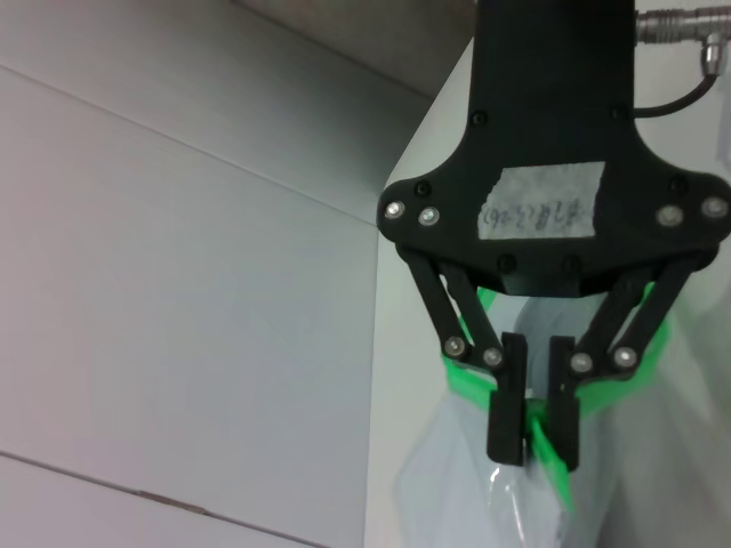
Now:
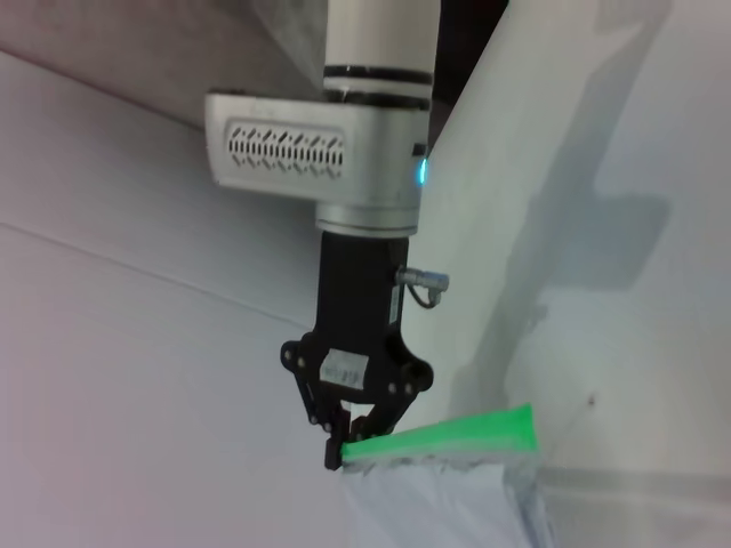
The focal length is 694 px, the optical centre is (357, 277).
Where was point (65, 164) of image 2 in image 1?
[94, 22]
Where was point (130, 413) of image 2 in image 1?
[162, 276]
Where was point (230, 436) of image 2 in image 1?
[259, 307]
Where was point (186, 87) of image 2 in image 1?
out of view
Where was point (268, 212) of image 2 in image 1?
[301, 91]
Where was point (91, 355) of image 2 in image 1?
[123, 217]
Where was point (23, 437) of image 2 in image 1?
[57, 289]
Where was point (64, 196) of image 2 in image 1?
[93, 55]
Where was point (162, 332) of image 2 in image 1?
[193, 201]
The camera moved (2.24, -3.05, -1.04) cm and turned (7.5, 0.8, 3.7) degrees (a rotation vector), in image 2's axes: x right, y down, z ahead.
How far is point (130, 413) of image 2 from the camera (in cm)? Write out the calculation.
In image 1: (162, 276)
Lens distortion: small
With the camera's turn undone = (162, 276) rotated by (-7.5, -0.8, -3.7) degrees = (153, 381)
Parallax in y = 381 - 413 = -32 px
Pixels from centre = 381 - 277 = 104 px
Depth = (focal length · move down - pixels from centre · move ahead) / parallax = (694 · (-3.05) - 104 · (-1.04)) / (-32) = (-2116.7 - (-108.16)) / (-32) = -2008.54 / (-32) = 62.8 cm
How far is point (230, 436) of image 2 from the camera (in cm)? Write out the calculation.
In image 1: (259, 307)
Lens distortion: small
With the camera's turn undone = (259, 307) rotated by (-7.5, -0.8, -3.7) degrees = (253, 406)
Parallax in y = 406 - 436 = -30 px
Pixels from centre = 406 - 277 = 129 px
Depth = (focal length · move down - pixels from centre · move ahead) / parallax = (694 · (-3.05) - 129 · (-1.04)) / (-30) = (-2116.7 - (-134.16)) / (-30) = -1982.54 / (-30) = 66.1 cm
